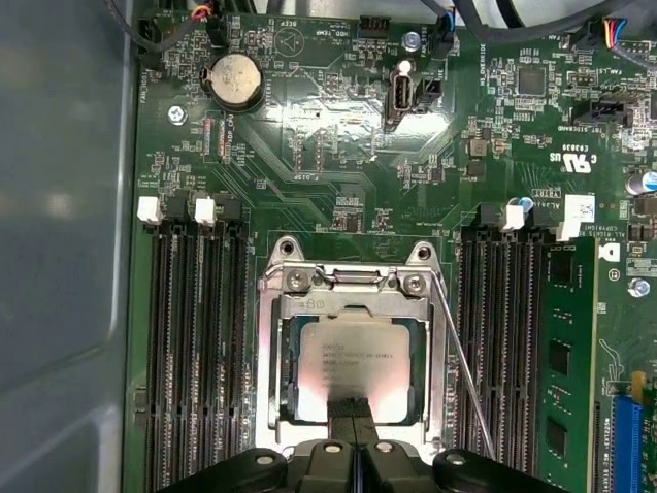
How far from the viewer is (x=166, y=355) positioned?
0.528 feet

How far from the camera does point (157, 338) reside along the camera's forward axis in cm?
16.0

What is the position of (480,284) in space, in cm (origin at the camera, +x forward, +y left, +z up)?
(16.6, -6.1, -1.5)

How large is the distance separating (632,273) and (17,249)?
0.22 m

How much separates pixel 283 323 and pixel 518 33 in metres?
0.15

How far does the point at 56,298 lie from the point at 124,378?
0.181 feet

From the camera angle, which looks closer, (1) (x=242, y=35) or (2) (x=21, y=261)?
(2) (x=21, y=261)

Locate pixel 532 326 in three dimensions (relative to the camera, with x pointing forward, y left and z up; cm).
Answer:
(16.4, -8.2, -3.2)

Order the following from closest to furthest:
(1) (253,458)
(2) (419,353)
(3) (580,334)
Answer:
(1) (253,458)
(3) (580,334)
(2) (419,353)

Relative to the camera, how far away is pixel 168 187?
0.16 meters

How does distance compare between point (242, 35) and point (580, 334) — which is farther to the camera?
point (242, 35)

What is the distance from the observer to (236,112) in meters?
0.17

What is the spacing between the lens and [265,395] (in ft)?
0.53

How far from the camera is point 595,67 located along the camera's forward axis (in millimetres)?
174

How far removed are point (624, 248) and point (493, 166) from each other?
0.07 meters

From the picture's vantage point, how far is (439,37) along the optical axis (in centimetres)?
15.9

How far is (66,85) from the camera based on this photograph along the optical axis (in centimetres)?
12.3
